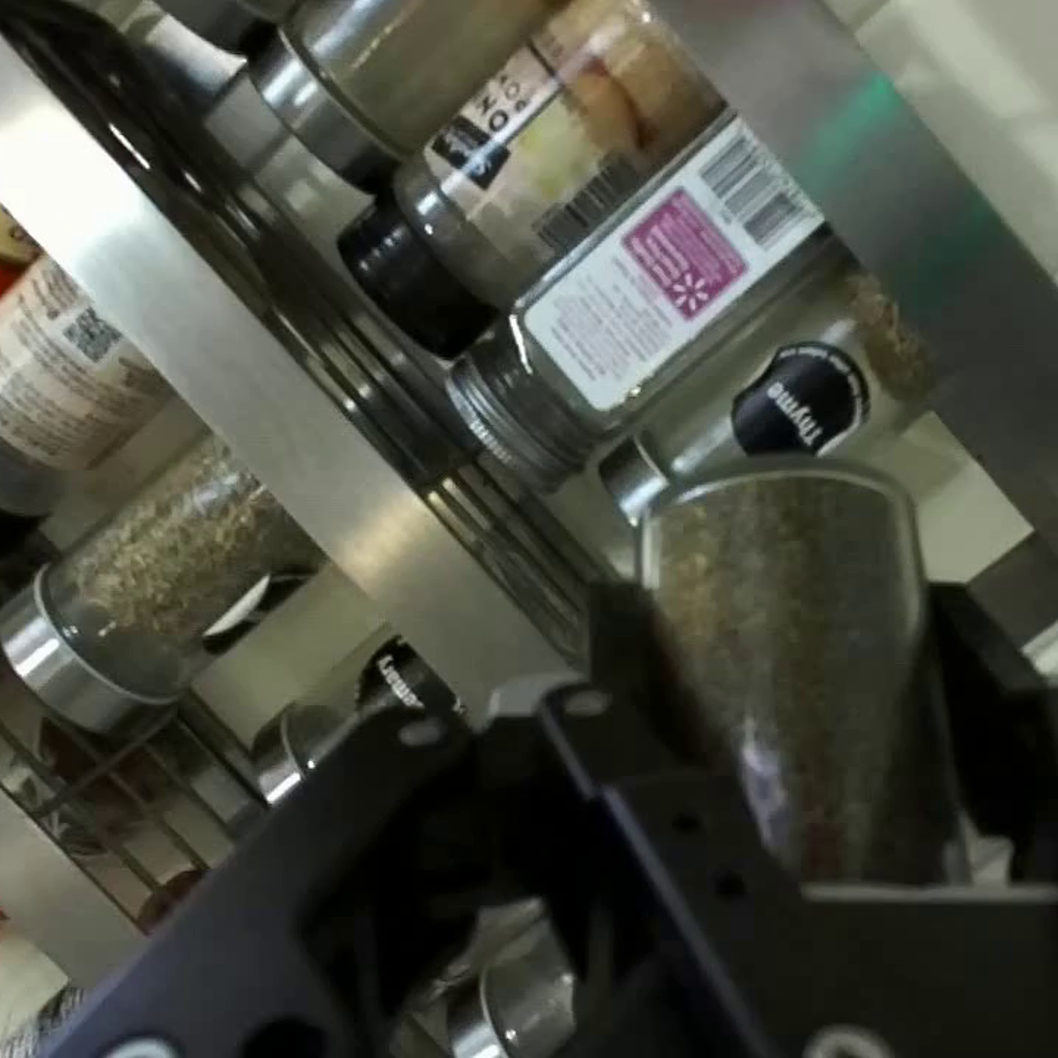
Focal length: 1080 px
Q: Jaw opening for the jar at (171, 582) in millimetres?
A: 40
Q: The jar at (171, 582) — how long is it in millimetres?
A: 70
